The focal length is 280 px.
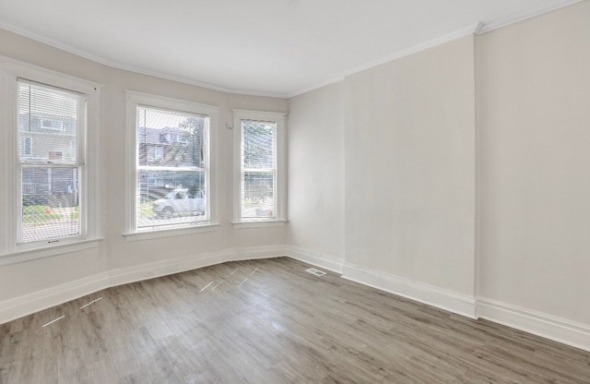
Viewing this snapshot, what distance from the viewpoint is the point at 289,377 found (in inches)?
76.3

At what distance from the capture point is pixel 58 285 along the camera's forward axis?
3088 mm

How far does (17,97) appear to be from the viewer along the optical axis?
2.80 meters

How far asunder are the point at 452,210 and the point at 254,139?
3.20 metres

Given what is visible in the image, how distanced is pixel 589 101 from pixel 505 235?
50.1 inches

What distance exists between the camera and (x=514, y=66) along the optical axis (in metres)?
2.60

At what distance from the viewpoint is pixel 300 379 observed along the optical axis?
191 cm

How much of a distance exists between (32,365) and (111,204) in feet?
6.32

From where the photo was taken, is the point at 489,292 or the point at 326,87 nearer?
the point at 489,292

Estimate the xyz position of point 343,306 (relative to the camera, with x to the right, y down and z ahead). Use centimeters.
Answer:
(52, 123, 302)

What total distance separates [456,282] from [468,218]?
0.68 m

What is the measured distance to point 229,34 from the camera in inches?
113

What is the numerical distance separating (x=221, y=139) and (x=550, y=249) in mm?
4222

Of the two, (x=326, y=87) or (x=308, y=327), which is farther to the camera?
(x=326, y=87)

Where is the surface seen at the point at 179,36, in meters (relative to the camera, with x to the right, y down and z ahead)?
(-1.19, -1.60, 2.90)

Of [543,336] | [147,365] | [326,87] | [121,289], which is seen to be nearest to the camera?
[147,365]

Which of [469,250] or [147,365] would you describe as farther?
[469,250]

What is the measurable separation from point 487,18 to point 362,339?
10.2 ft

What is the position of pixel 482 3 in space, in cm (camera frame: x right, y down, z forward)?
(158, -159, 237)

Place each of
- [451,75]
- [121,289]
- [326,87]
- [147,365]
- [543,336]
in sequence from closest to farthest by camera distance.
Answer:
[147,365]
[543,336]
[451,75]
[121,289]
[326,87]

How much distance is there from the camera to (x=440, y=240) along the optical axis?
303 cm

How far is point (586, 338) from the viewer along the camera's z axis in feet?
7.45

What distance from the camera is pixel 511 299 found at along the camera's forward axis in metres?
2.63
